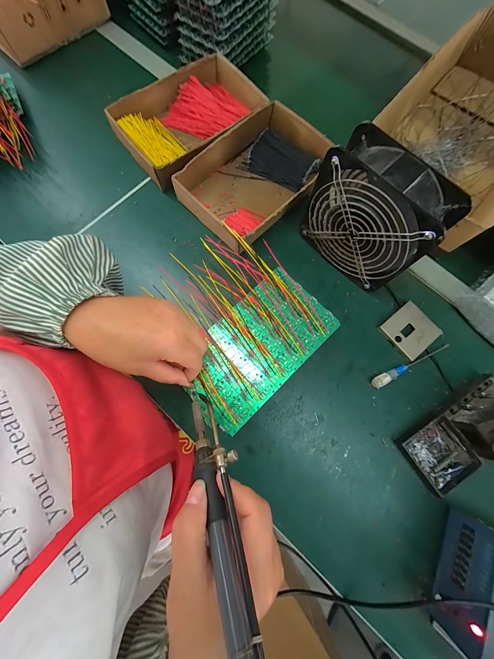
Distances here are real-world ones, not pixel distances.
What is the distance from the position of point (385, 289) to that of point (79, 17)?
76.0 cm

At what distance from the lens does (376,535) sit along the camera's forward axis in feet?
0.99

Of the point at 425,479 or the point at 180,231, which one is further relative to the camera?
the point at 180,231

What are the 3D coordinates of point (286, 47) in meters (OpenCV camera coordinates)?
(0.089, -0.637, 0.558)

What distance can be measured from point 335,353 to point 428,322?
0.14 meters

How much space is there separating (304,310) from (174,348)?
0.16m

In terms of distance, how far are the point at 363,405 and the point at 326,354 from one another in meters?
0.08

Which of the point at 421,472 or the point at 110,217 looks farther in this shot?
the point at 110,217

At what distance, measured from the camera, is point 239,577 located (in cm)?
14.6

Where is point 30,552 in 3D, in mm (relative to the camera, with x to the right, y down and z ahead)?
(-134, 138, 153)

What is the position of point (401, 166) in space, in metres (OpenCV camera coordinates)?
(0.155, -0.164, 0.248)

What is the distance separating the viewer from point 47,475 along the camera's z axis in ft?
0.59

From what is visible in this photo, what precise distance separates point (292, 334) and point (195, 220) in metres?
0.25

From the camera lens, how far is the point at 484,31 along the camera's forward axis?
0.46 m

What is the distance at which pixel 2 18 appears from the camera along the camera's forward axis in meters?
0.40

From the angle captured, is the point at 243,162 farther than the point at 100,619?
Yes

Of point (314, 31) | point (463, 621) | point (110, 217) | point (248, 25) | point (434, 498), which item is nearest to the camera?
point (463, 621)

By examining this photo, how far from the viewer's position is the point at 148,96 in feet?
1.34

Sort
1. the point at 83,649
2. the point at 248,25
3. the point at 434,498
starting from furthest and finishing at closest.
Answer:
the point at 248,25 > the point at 434,498 > the point at 83,649

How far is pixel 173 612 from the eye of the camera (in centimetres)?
15.0

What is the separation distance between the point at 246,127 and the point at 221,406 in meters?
0.43

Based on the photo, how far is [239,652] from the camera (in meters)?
0.12

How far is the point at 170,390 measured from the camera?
33.6cm
